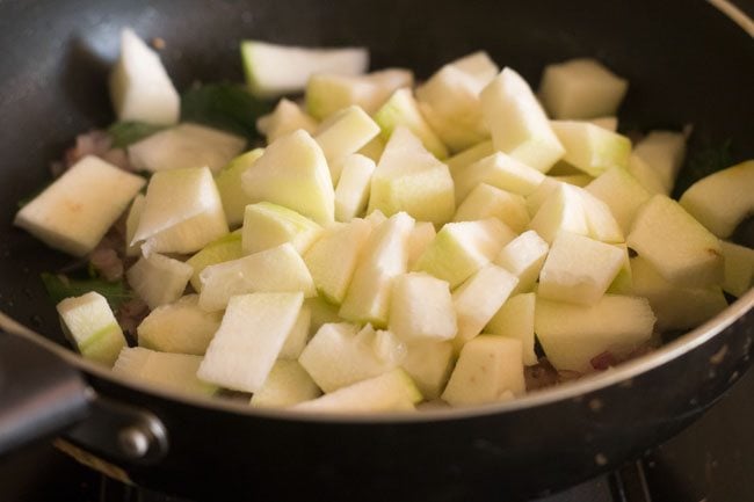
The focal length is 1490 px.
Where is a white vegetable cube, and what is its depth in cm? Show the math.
Pixel: (79, 205)
Opposite edges: (31, 233), (132, 174)
Size in the image = √((132 - 31)² + (233 - 174)²) = 117 px
Physical size ≈ 3.2 cm
Distance = focal length · physical size / size in the image = 1490 · 3.2 / 117 = 40.8 cm
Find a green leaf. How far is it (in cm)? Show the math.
Pixel: (85, 286)
Opposite edges: (42, 281), (133, 296)
Size in the image = √((133 - 42)² + (296 - 281)²) = 92 px
Physical size ≈ 2.4 cm
Distance = focal length · physical size / size in the image = 1490 · 2.4 / 92 = 38.9 cm
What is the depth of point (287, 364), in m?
0.351
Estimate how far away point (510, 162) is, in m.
0.387
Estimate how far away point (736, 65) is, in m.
0.399
